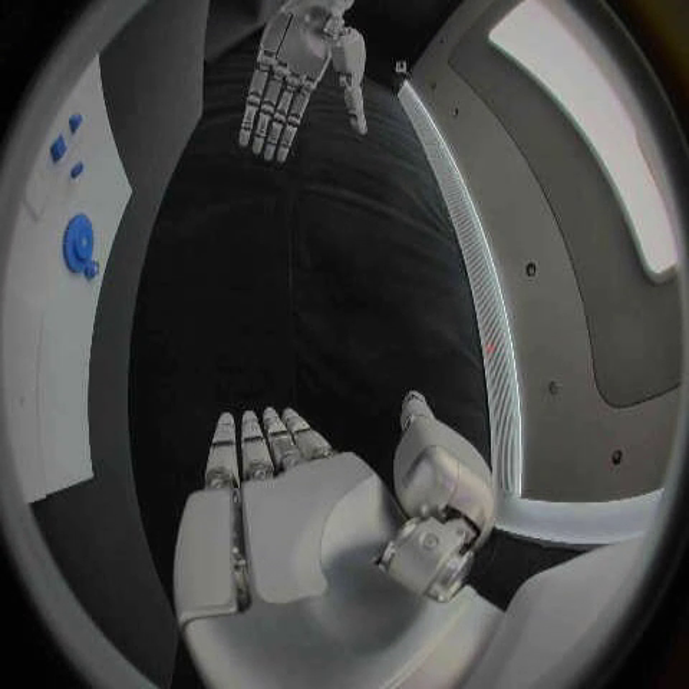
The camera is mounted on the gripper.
Please tell me the depth of the spot at (425,352) as seen from the camera. Answer in metres. Format: JSON
=> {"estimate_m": 0.818}
Determine whether the spot at (444,336) is located at a distance greater than 0.4m from the camera. Format: JSON
=> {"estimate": true}
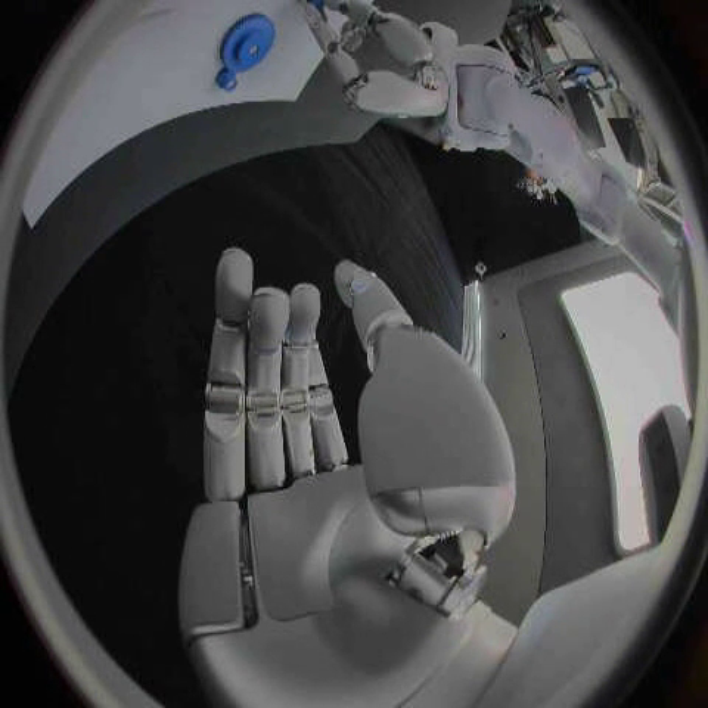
Please tell me the depth of the spot at (208,177) as seen from the camera. Answer in metres. Format: JSON
=> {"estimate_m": 0.237}
Determine whether the spot at (351,447) is located at a distance greater than 0.3m from the camera. Format: JSON
=> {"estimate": true}
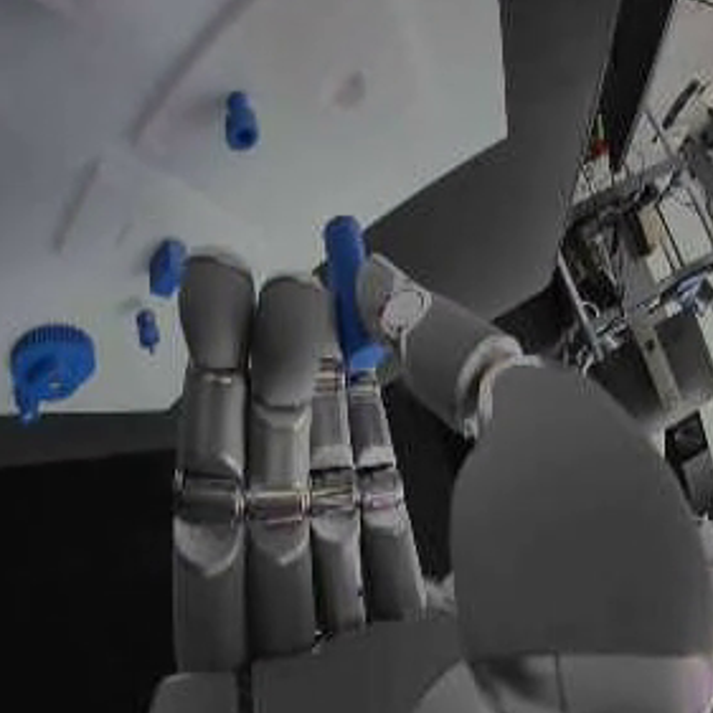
Please tell me the depth of the spot at (546,153) as seen from the camera. Answer in metres. Format: JSON
=> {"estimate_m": 0.245}
Determine whether the spot at (688,338) is located at a distance greater than 2m from the camera. Format: JSON
=> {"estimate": false}
